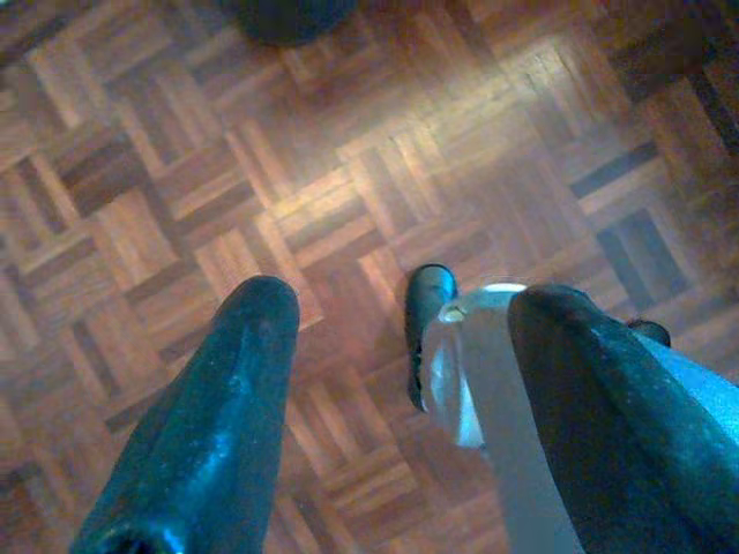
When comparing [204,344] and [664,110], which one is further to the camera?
[664,110]

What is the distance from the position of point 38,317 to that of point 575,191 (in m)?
0.813

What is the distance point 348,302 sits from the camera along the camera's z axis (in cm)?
66.2

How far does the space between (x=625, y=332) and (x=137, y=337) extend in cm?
73.7

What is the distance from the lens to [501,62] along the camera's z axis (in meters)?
0.627

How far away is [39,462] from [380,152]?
0.702 meters

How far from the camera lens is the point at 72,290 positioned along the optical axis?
0.703 metres

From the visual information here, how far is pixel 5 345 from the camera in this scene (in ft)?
2.370

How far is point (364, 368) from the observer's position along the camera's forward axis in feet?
2.186

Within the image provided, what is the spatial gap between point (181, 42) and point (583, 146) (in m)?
0.585

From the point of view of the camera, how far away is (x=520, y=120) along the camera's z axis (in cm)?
62.8

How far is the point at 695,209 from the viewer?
0.615 meters

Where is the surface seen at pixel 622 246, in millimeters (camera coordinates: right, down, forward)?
(344, -42, 630)

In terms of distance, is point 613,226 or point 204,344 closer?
point 204,344

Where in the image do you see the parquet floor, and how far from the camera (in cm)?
(346,195), 65.6 cm

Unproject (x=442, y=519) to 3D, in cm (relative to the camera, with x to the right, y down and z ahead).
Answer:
(10.6, 35.3, 67.4)

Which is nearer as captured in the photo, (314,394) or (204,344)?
(204,344)

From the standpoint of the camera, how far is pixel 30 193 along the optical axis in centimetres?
70.7
